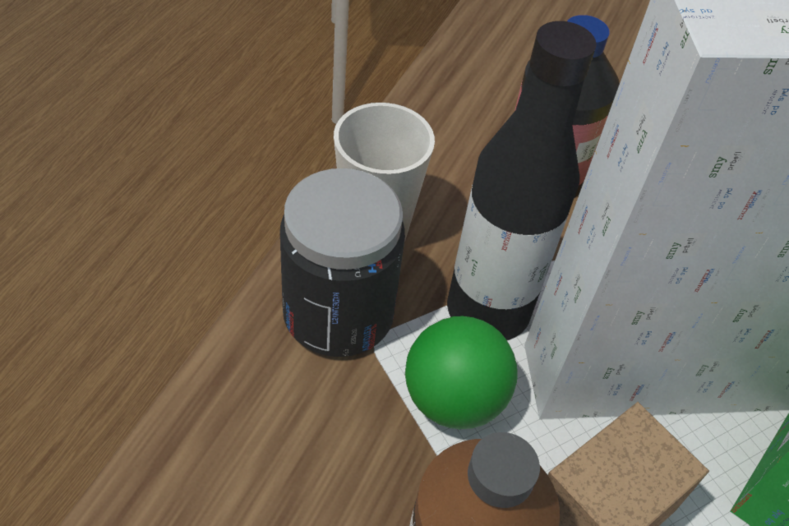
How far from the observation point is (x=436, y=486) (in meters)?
0.409

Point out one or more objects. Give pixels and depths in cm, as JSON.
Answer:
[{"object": "jar", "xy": [340, 260], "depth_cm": 49.7}, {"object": "box", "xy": [626, 475], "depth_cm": 47.9}]

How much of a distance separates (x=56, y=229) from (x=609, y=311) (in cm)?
156.4

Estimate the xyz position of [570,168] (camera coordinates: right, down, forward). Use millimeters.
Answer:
(98, -52, 485)

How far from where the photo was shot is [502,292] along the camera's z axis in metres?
0.551

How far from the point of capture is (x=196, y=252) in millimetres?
1794

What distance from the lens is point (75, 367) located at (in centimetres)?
160.8

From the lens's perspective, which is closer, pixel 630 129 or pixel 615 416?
pixel 630 129

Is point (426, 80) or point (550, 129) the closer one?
point (550, 129)

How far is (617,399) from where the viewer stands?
0.549m

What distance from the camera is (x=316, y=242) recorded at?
49.7 centimetres

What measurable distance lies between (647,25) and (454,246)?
0.948 feet

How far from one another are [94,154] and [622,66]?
1.441 m

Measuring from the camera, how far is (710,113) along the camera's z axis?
0.357 metres

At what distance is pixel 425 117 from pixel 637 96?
351 millimetres

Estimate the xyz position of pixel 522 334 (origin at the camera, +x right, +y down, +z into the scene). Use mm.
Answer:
(88, 50, 602)

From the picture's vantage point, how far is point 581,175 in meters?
0.666

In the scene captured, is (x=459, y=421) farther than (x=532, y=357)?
No
